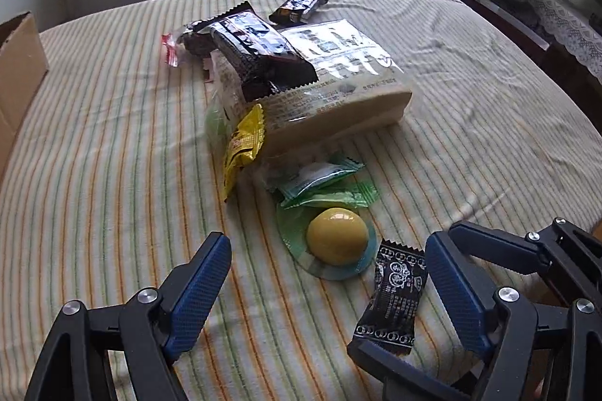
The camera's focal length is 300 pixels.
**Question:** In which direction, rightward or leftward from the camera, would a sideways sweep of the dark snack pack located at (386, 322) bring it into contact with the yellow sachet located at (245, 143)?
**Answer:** Leftward.

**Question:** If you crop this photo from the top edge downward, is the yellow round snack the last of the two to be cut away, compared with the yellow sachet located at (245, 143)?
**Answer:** Yes.

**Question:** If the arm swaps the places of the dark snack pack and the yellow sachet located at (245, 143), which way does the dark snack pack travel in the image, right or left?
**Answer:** Left.

